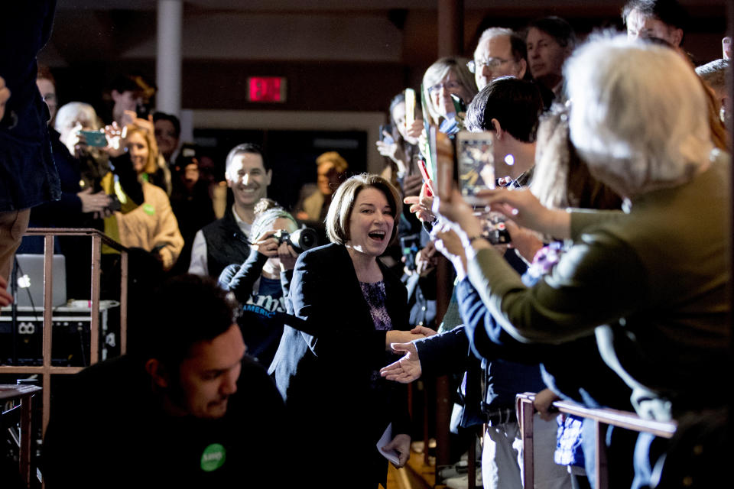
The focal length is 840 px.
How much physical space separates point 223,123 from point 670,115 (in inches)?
325

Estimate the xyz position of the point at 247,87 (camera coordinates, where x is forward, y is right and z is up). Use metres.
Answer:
(9.32, -1.33, 1.75)

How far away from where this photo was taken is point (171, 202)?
5.05 m

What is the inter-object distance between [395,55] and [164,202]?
5009mm

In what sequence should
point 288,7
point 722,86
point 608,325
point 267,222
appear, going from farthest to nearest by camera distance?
1. point 288,7
2. point 267,222
3. point 722,86
4. point 608,325

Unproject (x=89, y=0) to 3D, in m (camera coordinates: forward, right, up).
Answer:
(8.10, -2.69, 2.37)

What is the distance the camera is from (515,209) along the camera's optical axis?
5.49 feet

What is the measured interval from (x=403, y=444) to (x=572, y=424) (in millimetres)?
932

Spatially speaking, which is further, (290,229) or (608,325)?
(290,229)

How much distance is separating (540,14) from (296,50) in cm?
271

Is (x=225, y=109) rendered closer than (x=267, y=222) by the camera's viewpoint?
No

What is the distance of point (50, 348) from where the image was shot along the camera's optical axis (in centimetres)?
334

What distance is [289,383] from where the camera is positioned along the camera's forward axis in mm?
2803

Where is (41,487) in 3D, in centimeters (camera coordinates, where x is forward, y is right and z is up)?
(272, -106, -79)

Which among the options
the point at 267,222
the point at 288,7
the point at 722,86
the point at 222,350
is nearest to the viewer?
the point at 222,350

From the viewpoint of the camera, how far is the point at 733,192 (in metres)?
1.16

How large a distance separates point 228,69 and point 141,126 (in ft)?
15.1

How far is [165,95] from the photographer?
7.63m

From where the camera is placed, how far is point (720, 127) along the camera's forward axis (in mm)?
1938

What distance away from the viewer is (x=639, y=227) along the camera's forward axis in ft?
4.66

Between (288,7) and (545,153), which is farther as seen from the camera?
(288,7)

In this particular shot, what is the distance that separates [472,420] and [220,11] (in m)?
7.24

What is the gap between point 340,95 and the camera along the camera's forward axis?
9.34 meters
